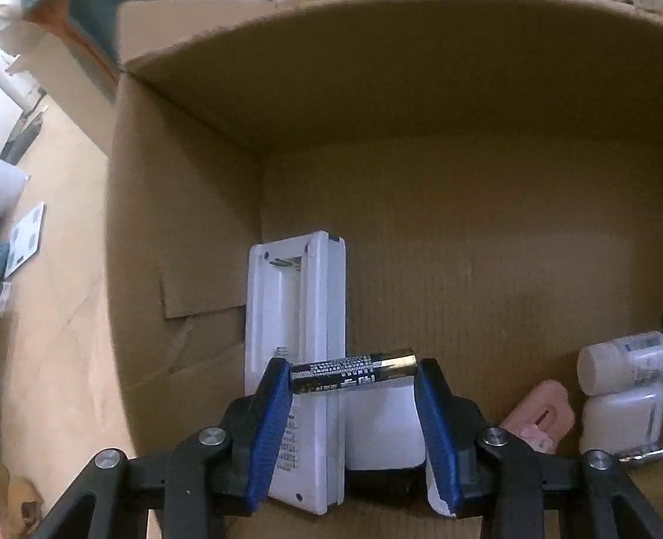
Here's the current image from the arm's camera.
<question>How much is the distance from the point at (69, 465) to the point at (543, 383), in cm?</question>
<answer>108.7 cm</answer>
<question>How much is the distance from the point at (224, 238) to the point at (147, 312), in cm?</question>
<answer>5.3 cm</answer>
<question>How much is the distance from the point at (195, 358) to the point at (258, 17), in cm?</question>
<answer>12.2 cm</answer>
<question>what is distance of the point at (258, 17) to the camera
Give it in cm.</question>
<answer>8.2 cm</answer>
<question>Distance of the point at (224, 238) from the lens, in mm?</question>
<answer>155 mm</answer>
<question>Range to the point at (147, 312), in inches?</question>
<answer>4.5 in</answer>
